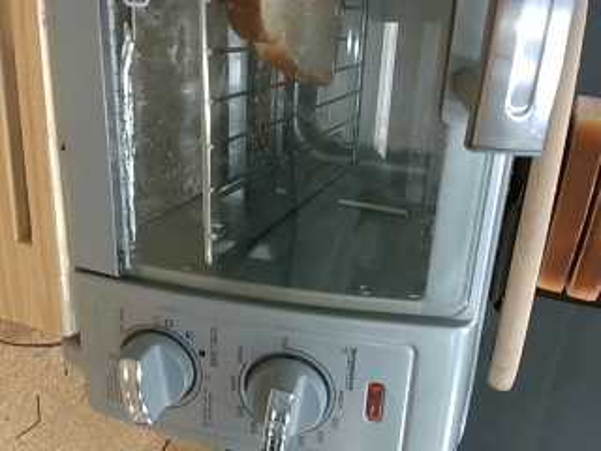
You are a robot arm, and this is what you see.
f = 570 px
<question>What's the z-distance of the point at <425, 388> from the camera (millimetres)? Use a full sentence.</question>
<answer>The z-distance from the camera to the point at <425, 388> is 245 mm.</answer>
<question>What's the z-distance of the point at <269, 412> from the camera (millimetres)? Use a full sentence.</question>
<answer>The z-distance from the camera to the point at <269, 412> is 235 mm.</answer>
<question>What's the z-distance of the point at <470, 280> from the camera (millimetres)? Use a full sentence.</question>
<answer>The z-distance from the camera to the point at <470, 280> is 231 mm.</answer>
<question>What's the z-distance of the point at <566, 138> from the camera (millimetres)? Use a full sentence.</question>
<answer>The z-distance from the camera to the point at <566, 138> is 255 mm.</answer>
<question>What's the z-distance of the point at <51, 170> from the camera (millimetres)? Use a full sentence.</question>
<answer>The z-distance from the camera to the point at <51, 170> is 249 mm.</answer>
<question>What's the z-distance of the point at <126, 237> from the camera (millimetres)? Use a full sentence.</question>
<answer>The z-distance from the camera to the point at <126, 237> is 263 mm.</answer>
